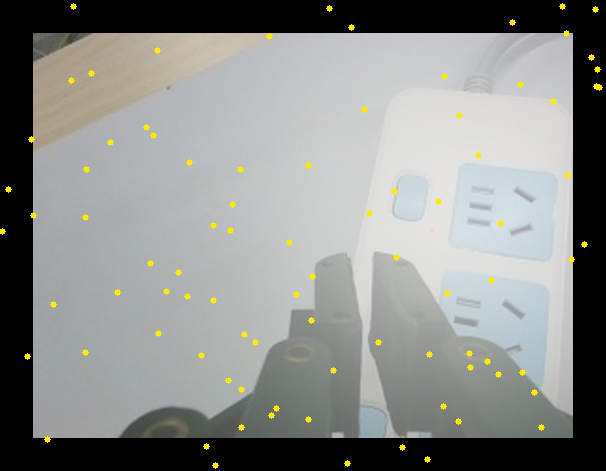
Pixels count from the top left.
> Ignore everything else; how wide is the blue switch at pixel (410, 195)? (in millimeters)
11 millimeters
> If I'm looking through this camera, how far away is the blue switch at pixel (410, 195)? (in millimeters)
151 millimeters
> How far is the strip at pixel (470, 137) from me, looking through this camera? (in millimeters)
155 millimeters
